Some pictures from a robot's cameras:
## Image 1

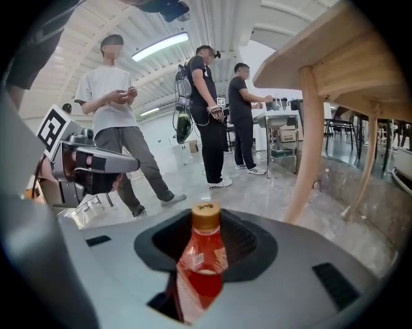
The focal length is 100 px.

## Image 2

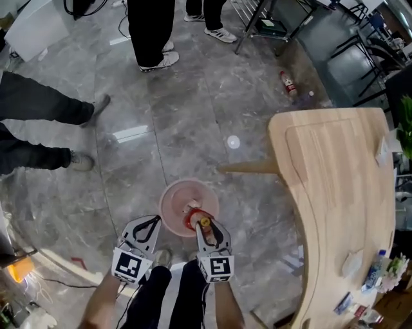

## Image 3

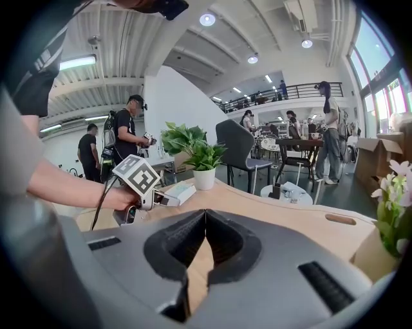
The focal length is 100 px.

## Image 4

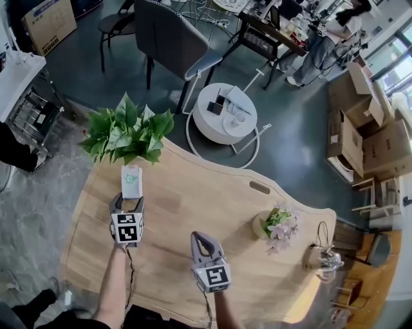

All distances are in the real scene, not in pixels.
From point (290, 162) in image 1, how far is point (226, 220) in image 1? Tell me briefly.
Close to 170.8 centimetres.

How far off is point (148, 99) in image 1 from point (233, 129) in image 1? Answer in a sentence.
My estimate is 384.8 centimetres.

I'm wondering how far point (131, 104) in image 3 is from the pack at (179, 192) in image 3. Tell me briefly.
~128.4 centimetres

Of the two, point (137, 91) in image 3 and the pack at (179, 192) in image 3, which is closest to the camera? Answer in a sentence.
The pack at (179, 192) in image 3 is the nearer one.

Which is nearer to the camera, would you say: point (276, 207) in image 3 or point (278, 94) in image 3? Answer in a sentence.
Point (276, 207) in image 3 is the nearer one.

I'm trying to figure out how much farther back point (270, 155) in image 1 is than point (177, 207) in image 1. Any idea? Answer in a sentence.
I'd say 13.9 centimetres.

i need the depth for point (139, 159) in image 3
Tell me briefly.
Somewhere near 19.8 centimetres.

